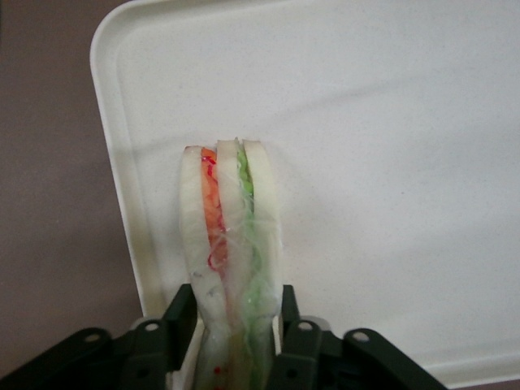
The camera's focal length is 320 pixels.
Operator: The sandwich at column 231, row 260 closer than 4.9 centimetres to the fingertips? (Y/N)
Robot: Y
